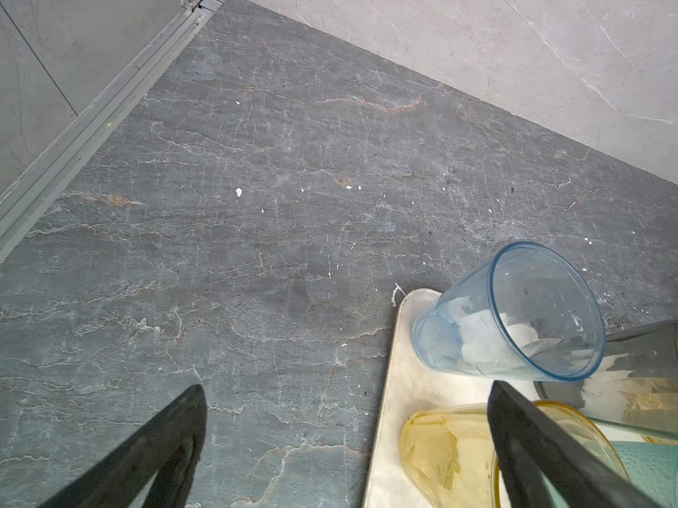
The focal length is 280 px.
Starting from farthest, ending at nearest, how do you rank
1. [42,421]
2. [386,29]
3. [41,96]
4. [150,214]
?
[386,29], [41,96], [150,214], [42,421]

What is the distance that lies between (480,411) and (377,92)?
1.368 ft

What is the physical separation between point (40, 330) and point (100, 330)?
42mm

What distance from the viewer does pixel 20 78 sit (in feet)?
0.968

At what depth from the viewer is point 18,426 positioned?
218 mm

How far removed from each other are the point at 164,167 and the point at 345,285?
0.232m

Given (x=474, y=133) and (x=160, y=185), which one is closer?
(x=160, y=185)

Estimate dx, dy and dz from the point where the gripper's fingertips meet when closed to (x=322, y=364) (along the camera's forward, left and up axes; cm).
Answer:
(17.7, 1.8, -5.0)

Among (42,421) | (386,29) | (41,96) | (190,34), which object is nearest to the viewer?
(42,421)

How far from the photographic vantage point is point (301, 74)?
0.414m

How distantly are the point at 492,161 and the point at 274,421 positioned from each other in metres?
0.437

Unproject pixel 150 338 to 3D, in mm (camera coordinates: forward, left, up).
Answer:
(254, 161, -67)

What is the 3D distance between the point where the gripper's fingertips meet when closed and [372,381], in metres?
0.195

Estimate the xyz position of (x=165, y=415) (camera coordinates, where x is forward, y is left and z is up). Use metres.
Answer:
(0.081, 0.047, -0.041)

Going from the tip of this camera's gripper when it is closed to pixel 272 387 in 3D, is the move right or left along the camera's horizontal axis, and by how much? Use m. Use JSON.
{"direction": "left", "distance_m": 0.061}

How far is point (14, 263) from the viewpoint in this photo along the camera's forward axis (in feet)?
0.834

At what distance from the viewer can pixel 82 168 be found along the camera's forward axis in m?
0.296

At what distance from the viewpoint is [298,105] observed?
0.389 metres

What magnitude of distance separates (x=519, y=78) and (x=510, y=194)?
21.1 centimetres

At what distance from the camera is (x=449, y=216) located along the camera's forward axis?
371 millimetres

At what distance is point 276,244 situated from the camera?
309 mm

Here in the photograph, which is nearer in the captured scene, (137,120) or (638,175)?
(137,120)

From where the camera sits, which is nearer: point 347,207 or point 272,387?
point 272,387

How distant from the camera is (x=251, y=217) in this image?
1.029 feet

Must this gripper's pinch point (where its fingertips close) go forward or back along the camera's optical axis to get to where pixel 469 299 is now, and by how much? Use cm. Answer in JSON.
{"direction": "forward", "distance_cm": 9.6}

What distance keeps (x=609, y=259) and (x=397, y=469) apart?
0.416 m

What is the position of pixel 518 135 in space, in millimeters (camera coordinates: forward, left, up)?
(471, -311, 192)
